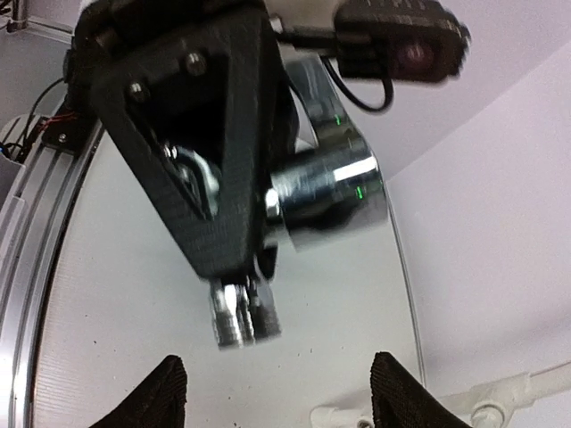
(1) depth from camera for the point at (392, 49)
Answer in m.
Solution: 0.105 m
(2) In this picture, how far from the camera is the point at (250, 49)? Answer in m.
Solution: 0.079 m
(3) From the camera's viewpoint, is the point at (37, 46) closer in than the point at (53, 308)?
Solution: no
